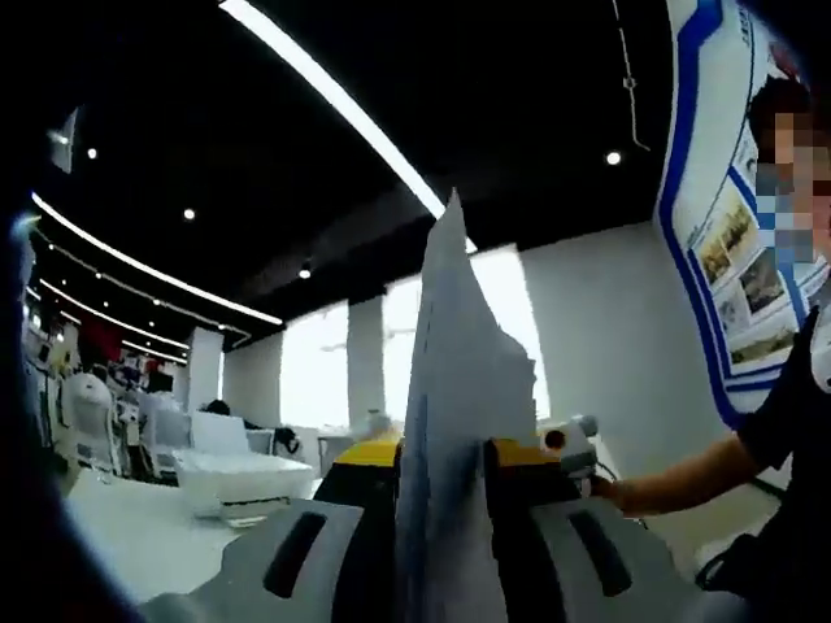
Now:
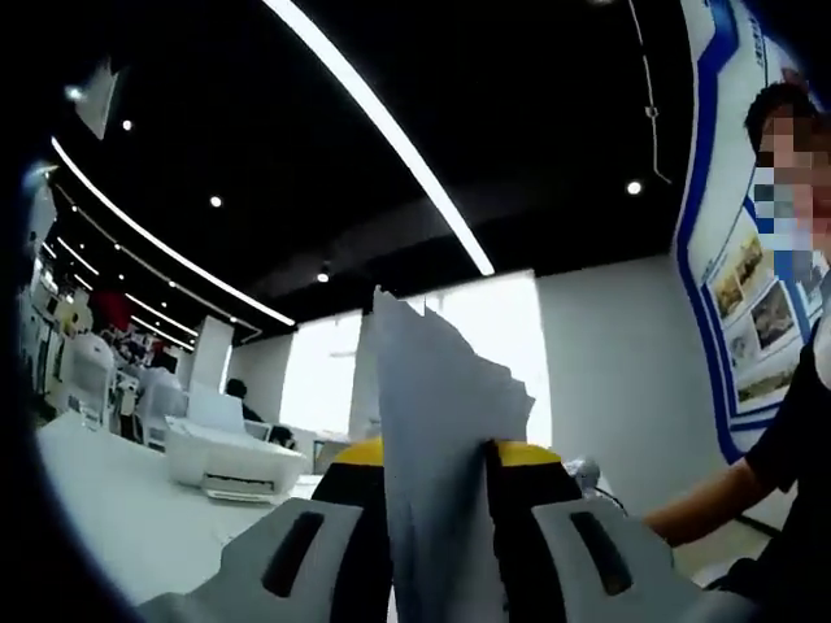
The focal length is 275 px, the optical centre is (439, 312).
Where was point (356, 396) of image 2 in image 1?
[353, 388]
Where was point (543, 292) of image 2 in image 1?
[527, 265]
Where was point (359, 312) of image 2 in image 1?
[344, 302]
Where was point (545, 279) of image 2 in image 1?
[529, 252]
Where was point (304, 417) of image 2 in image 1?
[304, 415]
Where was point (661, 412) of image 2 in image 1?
[656, 377]
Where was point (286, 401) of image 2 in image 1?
[284, 402]
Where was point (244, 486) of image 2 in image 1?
[262, 506]
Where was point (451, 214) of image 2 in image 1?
[429, 199]
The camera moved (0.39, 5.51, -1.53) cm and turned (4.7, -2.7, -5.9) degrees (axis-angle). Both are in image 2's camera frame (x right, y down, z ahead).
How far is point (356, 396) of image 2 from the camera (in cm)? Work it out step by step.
Match in image 1: (353, 388)
Lens distortion: small
Corrected for the turn = (353, 388) rotated by (-4.7, 2.7, 5.9) degrees = (357, 403)
Disparity in y = 403 - 396 = 7 px, too small to triangulate
Depth by eye: about 320.7 cm
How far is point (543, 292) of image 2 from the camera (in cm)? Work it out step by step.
Match in image 1: (527, 265)
Lens distortion: small
Corrected for the turn = (527, 265) rotated by (-4.7, 2.7, 5.9) degrees = (544, 297)
Disparity in y = 297 - 292 = 5 px, too small to triangulate
Depth by eye: about 272.6 cm
